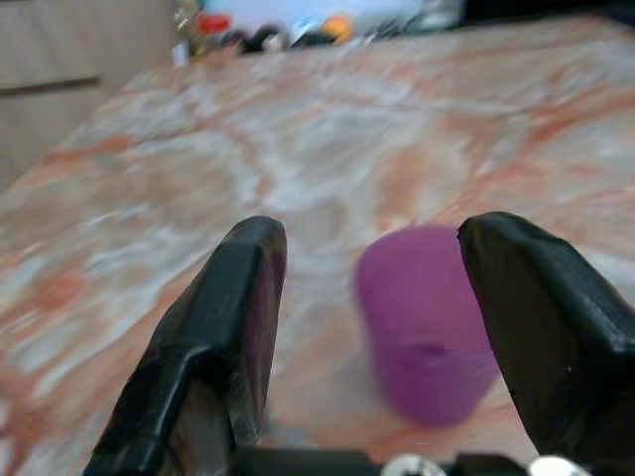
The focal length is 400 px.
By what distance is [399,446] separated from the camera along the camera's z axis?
0.20 m

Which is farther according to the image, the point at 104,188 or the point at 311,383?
the point at 104,188

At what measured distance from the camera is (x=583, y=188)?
0.34 m

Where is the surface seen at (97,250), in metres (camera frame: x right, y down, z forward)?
(-0.192, 0.013, 0.348)

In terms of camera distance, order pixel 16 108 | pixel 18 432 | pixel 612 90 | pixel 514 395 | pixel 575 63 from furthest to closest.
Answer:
pixel 16 108, pixel 575 63, pixel 612 90, pixel 18 432, pixel 514 395

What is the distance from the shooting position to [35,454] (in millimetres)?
212

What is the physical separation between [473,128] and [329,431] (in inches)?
14.55

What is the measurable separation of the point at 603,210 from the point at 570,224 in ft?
0.12

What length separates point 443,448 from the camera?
0.19 m

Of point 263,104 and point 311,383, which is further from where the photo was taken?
point 263,104

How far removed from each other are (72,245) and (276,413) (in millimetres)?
260

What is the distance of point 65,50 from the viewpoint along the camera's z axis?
0.81 metres

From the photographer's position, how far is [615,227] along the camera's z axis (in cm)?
29.7

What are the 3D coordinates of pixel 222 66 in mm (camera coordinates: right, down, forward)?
(-188, -333, 785)

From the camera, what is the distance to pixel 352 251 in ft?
1.02

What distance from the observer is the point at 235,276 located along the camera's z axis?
6.7cm

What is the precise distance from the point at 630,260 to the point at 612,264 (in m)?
0.01

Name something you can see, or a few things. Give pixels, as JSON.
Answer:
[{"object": "small purple plastic cup", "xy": [427, 322]}]
